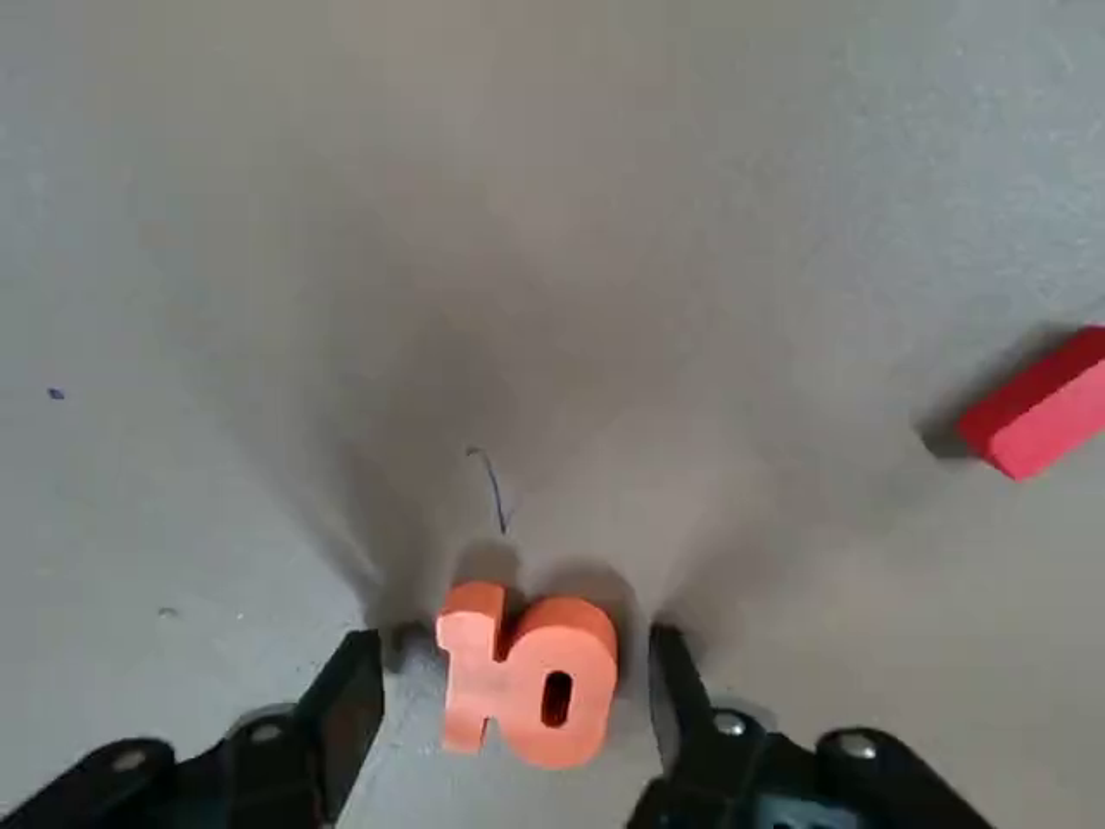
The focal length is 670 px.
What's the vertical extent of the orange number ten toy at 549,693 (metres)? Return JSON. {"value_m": 0.015}
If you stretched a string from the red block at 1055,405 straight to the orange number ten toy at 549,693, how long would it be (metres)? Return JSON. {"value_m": 0.116}
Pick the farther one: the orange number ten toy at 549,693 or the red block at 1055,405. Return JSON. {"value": "orange number ten toy"}
